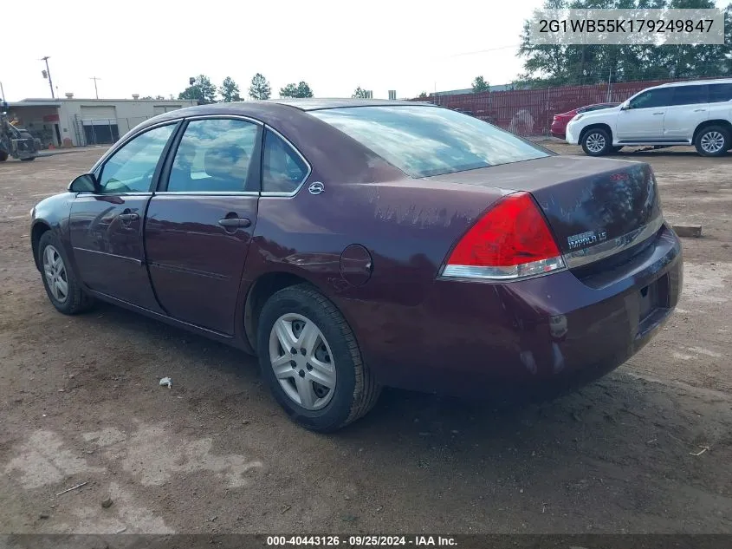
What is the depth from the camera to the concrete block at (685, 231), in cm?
675.4
